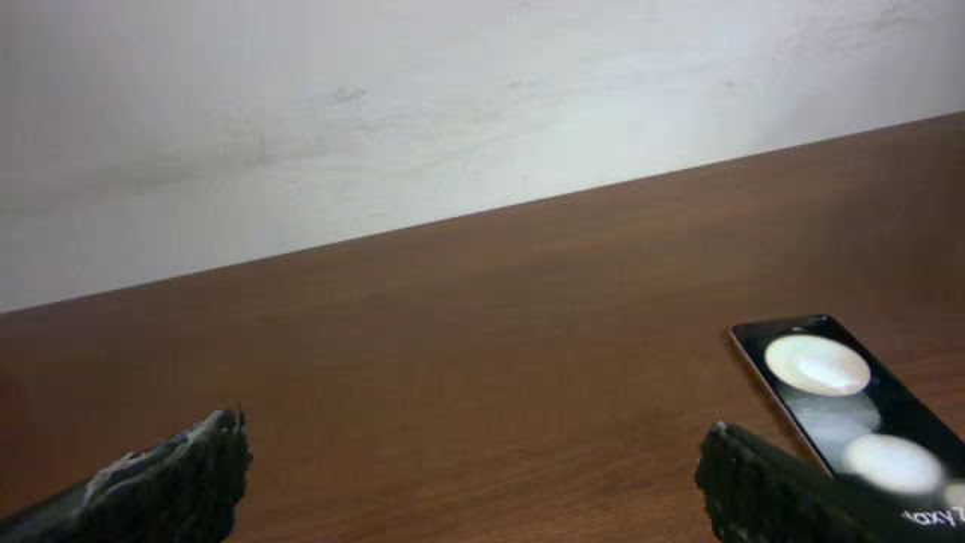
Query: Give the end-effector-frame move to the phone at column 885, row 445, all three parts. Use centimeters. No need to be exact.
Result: Move 21cm right, 12cm down and 12cm forward.
